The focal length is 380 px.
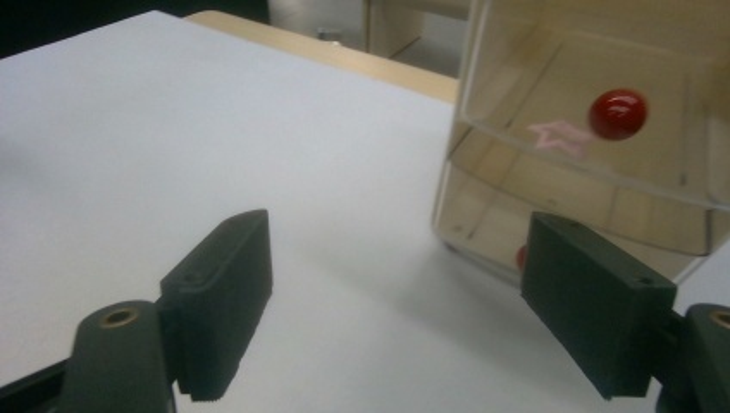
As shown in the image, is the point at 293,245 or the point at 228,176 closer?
the point at 293,245

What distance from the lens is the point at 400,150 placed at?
0.340 meters

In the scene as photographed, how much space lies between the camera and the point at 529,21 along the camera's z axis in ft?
0.796

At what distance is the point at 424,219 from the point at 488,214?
63 millimetres

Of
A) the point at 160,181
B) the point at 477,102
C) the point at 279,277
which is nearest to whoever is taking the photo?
the point at 477,102

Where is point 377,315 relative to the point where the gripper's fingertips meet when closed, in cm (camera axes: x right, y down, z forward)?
(-0.1, 6.0, 11.5)

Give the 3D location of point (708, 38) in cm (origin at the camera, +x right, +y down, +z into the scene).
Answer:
(21.3, -10.4, 23.1)

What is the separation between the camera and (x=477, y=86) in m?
0.182

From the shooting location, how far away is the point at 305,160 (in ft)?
1.073

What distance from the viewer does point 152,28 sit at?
0.522 m

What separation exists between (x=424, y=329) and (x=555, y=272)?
5.83 inches

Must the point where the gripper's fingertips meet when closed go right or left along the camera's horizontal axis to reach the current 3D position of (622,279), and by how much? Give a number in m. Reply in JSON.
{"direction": "right", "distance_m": 0.038}

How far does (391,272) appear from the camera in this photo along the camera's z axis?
0.816 ft

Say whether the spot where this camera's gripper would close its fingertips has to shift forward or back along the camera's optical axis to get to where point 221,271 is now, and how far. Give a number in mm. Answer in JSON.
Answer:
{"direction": "back", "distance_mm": 42}

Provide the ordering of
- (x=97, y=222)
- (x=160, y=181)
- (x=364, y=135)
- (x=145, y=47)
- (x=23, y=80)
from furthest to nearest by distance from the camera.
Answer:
(x=145, y=47) → (x=23, y=80) → (x=364, y=135) → (x=160, y=181) → (x=97, y=222)

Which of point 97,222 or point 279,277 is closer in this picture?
point 279,277

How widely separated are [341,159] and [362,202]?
5.5 centimetres

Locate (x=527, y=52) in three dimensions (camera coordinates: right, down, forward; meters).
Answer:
(0.104, -0.098, 0.237)

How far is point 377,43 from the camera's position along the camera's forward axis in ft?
5.716

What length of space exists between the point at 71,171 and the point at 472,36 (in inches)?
13.14

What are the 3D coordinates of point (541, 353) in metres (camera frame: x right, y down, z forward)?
(0.101, 0.084, 0.212)

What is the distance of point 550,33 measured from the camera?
0.259 meters

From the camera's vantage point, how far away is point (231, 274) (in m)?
0.075

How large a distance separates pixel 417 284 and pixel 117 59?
460 millimetres

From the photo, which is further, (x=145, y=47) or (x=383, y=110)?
(x=145, y=47)

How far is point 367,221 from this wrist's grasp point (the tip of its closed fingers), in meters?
0.167
